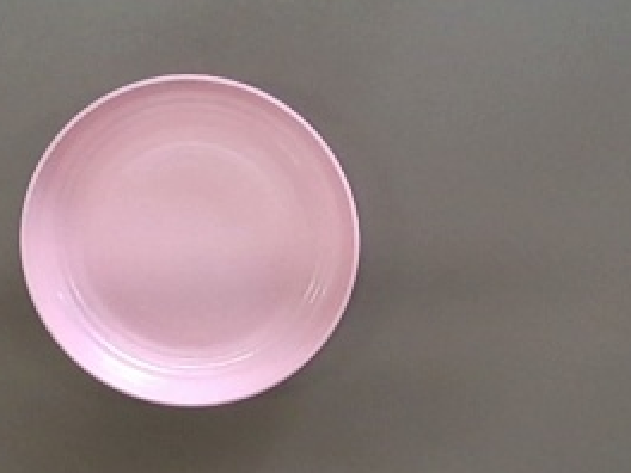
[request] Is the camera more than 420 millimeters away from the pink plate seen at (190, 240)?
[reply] Yes.
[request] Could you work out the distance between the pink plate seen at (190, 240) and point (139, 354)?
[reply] 77 millimeters.
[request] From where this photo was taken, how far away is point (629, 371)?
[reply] 594 millimeters.
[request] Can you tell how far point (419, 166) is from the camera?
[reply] 562 millimeters.
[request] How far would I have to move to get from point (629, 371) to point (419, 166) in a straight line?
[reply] 187 millimeters.
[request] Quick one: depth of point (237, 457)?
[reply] 588 millimeters.
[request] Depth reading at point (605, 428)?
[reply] 600 millimeters.
